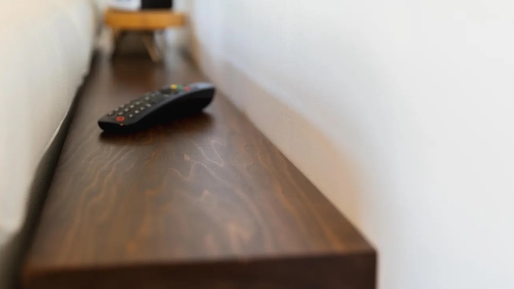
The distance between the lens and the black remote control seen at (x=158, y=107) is 42.6 inches.
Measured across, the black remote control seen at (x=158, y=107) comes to 1.5 inches.
